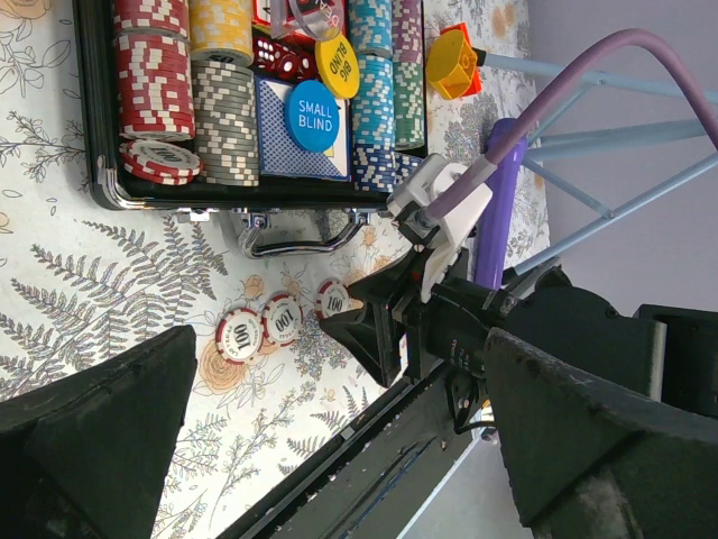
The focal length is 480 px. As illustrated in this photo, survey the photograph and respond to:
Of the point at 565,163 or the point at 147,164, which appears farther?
the point at 565,163

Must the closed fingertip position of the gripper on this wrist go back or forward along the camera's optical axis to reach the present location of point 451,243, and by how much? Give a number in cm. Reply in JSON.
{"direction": "forward", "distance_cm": 12.3}

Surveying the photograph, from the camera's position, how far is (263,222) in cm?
31.6

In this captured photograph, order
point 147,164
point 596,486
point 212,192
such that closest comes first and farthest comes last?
point 596,486 → point 147,164 → point 212,192

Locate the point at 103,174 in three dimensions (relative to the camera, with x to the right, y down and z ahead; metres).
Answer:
(-0.129, -0.048, 0.238)

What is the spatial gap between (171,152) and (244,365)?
0.519 ft

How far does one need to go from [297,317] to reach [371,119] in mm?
167

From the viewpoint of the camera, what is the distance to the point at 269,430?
364 mm

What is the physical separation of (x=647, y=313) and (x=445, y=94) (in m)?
0.317

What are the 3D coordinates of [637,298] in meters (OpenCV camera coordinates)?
(0.453, 0.047, 0.794)

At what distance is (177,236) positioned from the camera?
0.303 m

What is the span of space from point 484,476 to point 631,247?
43.0 centimetres

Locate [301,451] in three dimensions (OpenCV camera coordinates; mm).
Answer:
(-47, 149, 391)

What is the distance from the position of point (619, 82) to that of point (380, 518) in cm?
53.2

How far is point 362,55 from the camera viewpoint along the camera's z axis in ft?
1.250

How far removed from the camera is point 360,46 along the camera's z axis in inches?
14.93

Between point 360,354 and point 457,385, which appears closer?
point 360,354

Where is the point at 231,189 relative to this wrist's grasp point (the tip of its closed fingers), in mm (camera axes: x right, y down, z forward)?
(-69, -68, 138)

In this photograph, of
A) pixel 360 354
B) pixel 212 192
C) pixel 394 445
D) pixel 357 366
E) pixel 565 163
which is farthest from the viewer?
pixel 565 163

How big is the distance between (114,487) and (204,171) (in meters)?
0.211

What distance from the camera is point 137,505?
10.5 cm

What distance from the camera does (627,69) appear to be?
694 millimetres

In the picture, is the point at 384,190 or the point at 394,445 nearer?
the point at 384,190

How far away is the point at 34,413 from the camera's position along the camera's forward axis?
7.7 cm

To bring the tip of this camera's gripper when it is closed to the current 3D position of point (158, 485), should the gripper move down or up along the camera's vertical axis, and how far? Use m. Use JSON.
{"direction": "down", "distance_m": 0.033}

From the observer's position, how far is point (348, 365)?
0.433 m

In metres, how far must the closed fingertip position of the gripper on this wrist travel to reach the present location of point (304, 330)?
0.246
